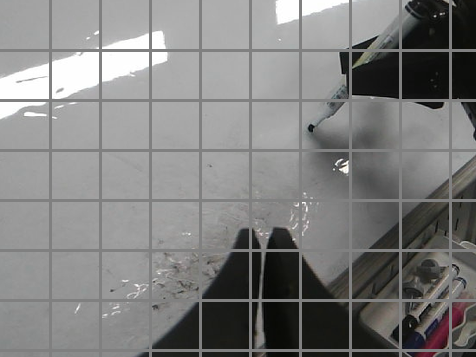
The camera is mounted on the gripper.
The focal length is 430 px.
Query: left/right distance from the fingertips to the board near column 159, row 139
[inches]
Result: left: 2.8
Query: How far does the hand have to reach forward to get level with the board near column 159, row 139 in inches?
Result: 7.3
